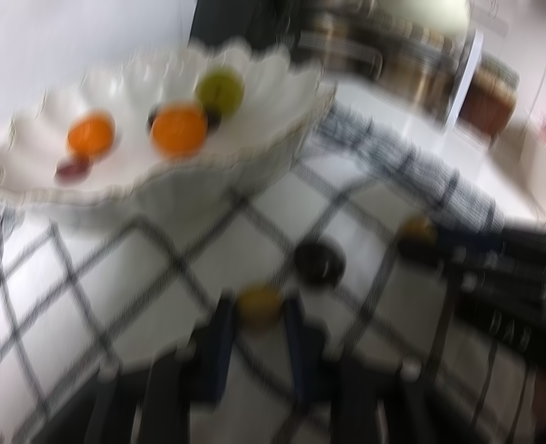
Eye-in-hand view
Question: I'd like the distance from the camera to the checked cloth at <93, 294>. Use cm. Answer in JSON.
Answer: {"answer_cm": 12.1}

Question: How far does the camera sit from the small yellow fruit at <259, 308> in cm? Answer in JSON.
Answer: {"answer_cm": 11.0}

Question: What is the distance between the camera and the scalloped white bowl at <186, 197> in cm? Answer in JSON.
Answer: {"answer_cm": 11.3}

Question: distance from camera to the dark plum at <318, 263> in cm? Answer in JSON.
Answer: {"answer_cm": 12.7}

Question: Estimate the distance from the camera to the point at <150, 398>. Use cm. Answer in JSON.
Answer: {"answer_cm": 4.9}

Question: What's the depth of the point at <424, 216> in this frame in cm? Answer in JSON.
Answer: {"answer_cm": 18.6}

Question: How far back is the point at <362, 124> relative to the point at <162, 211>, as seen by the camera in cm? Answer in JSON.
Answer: {"answer_cm": 15.8}

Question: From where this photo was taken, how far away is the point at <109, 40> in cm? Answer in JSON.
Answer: {"answer_cm": 23.8}

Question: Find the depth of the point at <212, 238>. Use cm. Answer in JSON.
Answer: {"answer_cm": 15.5}

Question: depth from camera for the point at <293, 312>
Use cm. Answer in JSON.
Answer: {"answer_cm": 10.0}

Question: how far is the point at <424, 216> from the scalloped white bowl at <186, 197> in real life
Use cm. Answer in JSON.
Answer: {"answer_cm": 17.9}

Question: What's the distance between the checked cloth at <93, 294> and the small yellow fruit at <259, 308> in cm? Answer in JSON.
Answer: {"answer_cm": 10.0}

